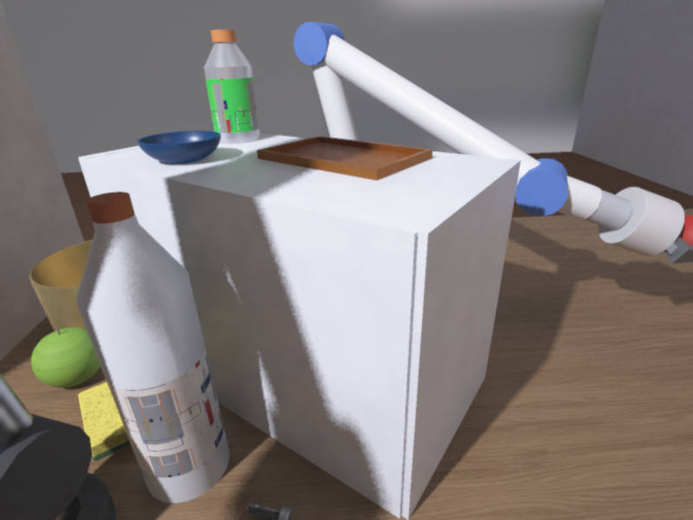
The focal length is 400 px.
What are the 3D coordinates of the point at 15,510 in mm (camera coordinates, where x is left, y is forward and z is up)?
(244, 297, -184)

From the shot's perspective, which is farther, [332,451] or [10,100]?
[10,100]

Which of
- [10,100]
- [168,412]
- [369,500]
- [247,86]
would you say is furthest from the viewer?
[10,100]

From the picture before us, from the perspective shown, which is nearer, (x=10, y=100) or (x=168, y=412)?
(x=168, y=412)

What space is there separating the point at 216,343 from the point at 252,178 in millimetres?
205

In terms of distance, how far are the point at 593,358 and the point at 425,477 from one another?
343 millimetres

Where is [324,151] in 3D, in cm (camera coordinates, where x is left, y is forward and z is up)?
(2.6, 48.0, 12.9)

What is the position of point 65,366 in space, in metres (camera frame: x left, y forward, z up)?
(0.369, 0.530, -0.139)

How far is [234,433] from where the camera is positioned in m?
0.489

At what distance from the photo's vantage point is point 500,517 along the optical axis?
0.392 meters

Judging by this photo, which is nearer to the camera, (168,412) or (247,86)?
(168,412)

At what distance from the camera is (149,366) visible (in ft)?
1.107

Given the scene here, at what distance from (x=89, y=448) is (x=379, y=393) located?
260 mm

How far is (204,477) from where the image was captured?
0.416 meters

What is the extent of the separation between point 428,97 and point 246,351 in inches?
17.16

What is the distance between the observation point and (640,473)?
42.9 cm

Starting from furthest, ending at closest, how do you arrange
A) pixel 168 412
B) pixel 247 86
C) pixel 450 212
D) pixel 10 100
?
pixel 10 100
pixel 247 86
pixel 168 412
pixel 450 212

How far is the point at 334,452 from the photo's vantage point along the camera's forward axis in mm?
416

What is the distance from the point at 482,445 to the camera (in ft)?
1.527

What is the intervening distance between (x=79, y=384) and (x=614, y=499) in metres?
0.671

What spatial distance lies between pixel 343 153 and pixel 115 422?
0.415 m

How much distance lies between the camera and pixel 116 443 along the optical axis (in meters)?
0.467

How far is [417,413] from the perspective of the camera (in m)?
0.332
